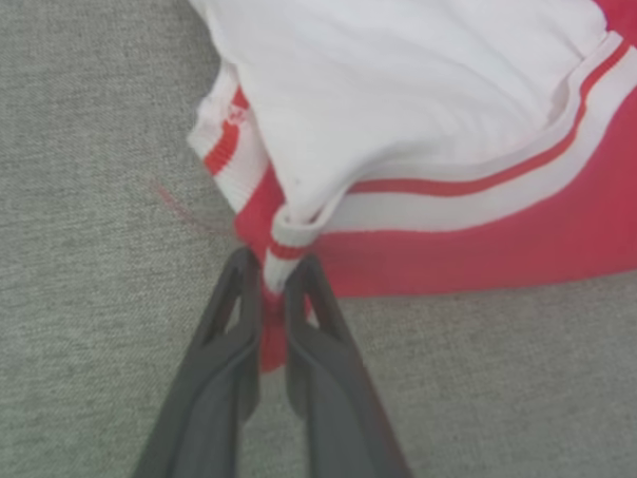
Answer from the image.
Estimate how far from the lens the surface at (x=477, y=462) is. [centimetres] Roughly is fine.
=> 15 cm
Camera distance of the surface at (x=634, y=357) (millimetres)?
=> 163 mm
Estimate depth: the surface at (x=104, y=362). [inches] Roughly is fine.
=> 5 in
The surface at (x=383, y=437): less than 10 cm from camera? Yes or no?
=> yes
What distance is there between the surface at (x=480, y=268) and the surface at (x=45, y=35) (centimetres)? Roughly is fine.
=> 16 cm
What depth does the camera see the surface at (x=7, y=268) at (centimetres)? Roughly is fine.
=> 14 cm
